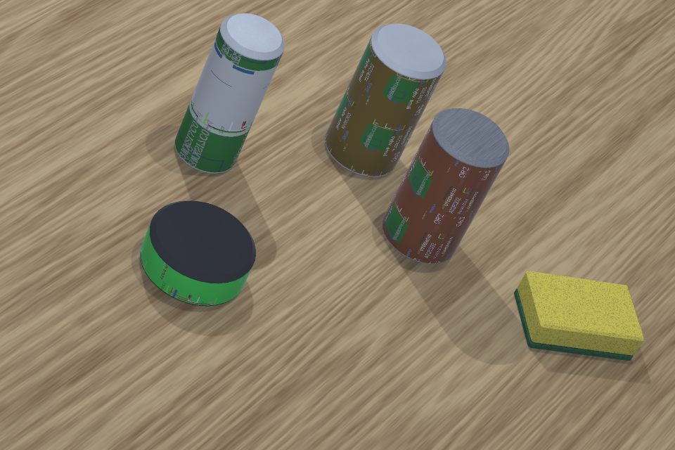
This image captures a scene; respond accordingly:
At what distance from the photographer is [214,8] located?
177.7 cm

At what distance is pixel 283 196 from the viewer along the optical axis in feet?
5.355

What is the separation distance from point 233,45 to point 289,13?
28.5 cm

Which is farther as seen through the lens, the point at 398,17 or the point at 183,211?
the point at 398,17

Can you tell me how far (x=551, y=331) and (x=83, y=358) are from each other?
1.278ft

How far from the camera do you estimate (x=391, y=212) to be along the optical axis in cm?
162.7

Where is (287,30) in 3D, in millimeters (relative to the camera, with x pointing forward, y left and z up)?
(1790, 45, 175)

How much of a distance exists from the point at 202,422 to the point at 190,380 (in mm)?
39

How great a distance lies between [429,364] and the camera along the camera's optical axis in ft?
5.099

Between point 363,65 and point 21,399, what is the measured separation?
424 millimetres

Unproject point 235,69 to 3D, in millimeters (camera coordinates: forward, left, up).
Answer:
(1541, 79, 121)

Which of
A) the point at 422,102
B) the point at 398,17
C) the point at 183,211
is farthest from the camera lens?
the point at 398,17

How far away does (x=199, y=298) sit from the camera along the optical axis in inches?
59.08

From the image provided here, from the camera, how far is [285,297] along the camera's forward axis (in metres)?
1.550

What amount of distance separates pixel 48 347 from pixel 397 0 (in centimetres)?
60.4

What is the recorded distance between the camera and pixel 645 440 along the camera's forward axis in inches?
62.14

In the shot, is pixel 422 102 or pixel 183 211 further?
pixel 422 102

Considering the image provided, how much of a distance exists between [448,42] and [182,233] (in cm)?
45.3

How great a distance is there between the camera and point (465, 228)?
1.617 meters

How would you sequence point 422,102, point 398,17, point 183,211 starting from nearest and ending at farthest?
point 183,211
point 422,102
point 398,17

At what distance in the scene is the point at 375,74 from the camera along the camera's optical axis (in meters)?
1.617

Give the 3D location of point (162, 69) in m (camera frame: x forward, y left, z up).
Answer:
(1.692, 0.149, 0.132)
